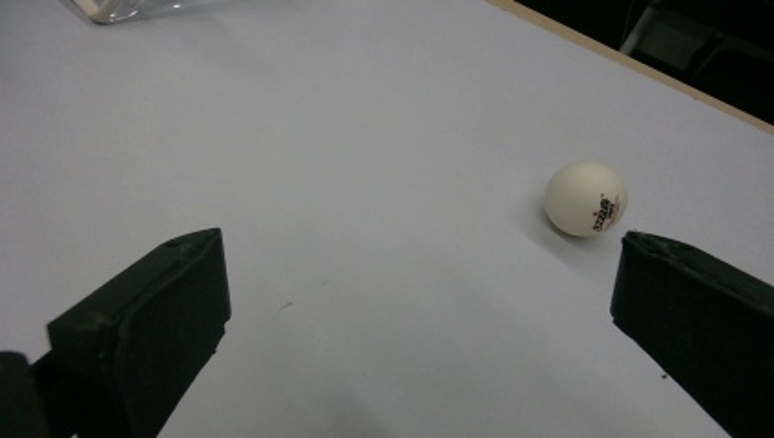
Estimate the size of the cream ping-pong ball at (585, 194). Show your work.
True size: about 3.7 cm
Edge pixels: (585, 163), (585, 236)
Size in pixels = 236 - 163 = 73 px
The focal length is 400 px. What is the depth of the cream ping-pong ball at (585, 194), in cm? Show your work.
Distance = focal length * true size / size in pixels = 400 * 3.7 / 73 = 20.3 cm
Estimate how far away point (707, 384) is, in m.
0.070
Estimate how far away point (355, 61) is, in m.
0.299
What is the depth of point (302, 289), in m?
0.170
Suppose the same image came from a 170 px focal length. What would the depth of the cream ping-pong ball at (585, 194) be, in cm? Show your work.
Distance = focal length * true size / size in pixels = 170 * 3.7 / 73 = 8.6 cm
